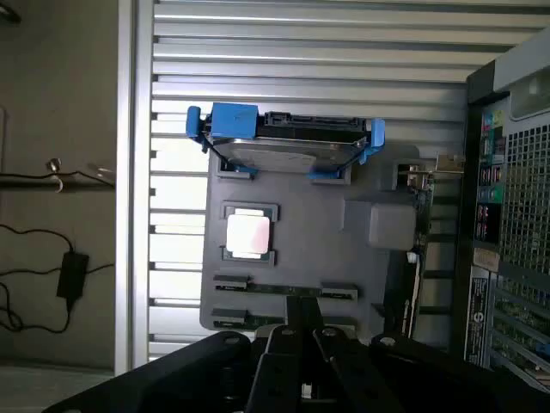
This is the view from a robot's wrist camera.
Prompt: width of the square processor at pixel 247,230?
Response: 4.2 centimetres

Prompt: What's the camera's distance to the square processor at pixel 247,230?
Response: 33.9 centimetres

